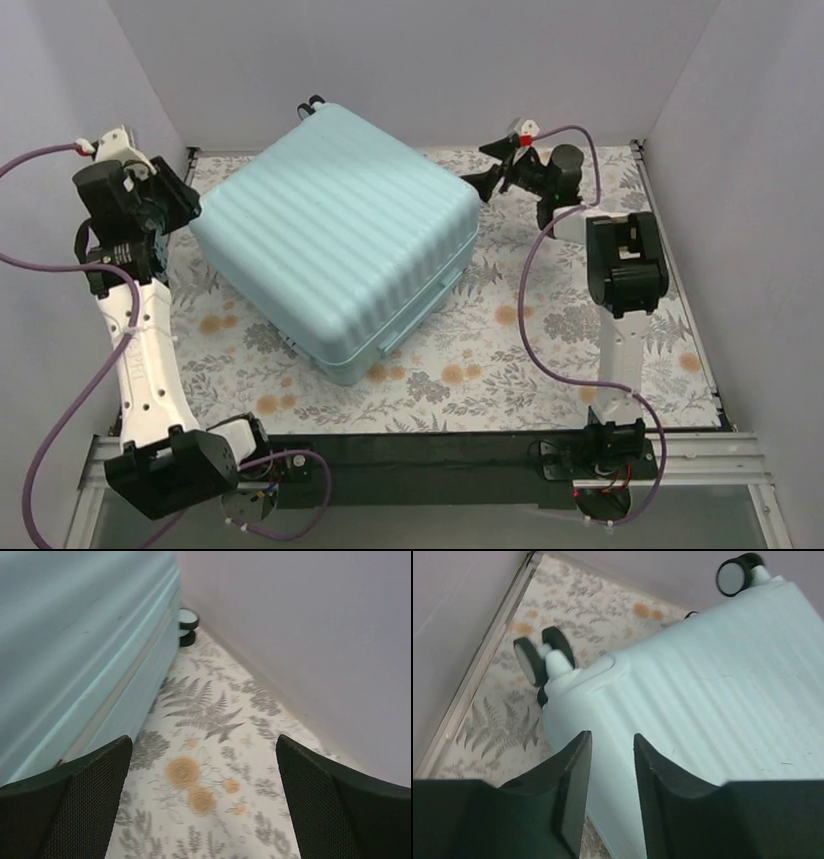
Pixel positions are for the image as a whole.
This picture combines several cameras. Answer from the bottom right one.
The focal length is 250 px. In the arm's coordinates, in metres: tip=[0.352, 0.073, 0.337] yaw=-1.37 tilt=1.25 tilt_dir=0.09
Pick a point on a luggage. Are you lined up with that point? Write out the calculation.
Luggage: pixel (721, 679)
Going straight down, the gripper lands at: (585, 756)
Gap right in the picture ≈ 0.142 m
Gap up in the picture ≈ 0.089 m
Picture right, in the arm's axes = (cos(yaw), sin(yaw)) = (cos(-1.37), sin(-1.37)) = (0.199, -0.980)
Picture up, in the arm's axes = (-sin(yaw), cos(yaw)) = (0.980, 0.199)
Move = gap right · picture right + gap up · picture up = 0.142 · (0.199, -0.980) + 0.089 · (0.980, 0.199) = (0.115, -0.121) m
Goal = tip + move = (0.352, 0.073) + (0.115, -0.121) = (0.467, -0.048) m
Distance to move = √(0.115² + (-0.121)²) = 0.167 m
Lined up (within 0.02 m)? 0.167 ≥ 0.02, so no
